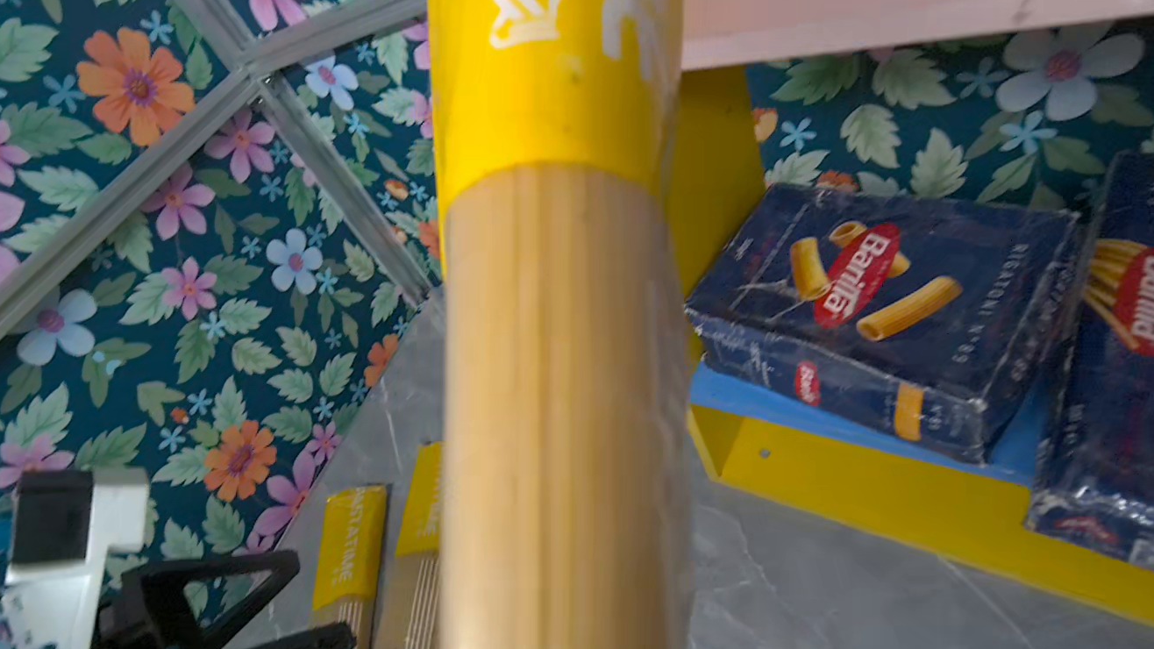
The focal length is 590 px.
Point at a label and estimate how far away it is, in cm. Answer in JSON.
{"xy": [863, 266], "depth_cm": 39.0}
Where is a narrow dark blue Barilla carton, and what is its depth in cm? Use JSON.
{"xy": [1132, 452], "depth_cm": 28.4}
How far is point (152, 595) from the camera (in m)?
0.317
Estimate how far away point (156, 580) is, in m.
0.321
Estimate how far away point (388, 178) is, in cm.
87.2
